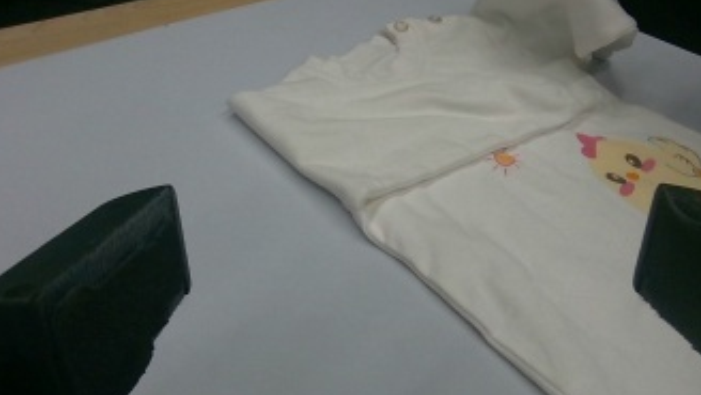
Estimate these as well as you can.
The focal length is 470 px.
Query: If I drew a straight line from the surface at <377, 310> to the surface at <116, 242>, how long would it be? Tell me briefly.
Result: ~16.5 cm
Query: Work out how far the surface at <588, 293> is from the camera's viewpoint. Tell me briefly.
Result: The surface at <588, 293> sits about 23.2 cm away.
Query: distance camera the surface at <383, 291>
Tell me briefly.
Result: Around 22.8 cm.
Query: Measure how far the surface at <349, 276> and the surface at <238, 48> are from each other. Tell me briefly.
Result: The distance is about 24.0 cm.
